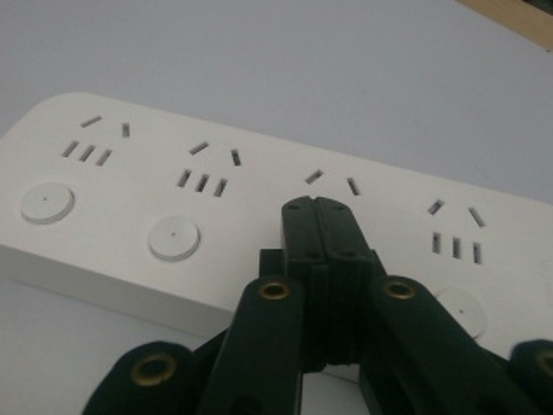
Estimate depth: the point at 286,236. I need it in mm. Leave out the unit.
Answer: 84
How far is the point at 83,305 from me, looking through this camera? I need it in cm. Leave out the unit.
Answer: 13.0
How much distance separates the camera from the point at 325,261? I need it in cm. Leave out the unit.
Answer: 7.5
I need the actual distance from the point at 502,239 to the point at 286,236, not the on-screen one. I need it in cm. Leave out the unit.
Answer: 7.8
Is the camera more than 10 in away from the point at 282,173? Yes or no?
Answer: no
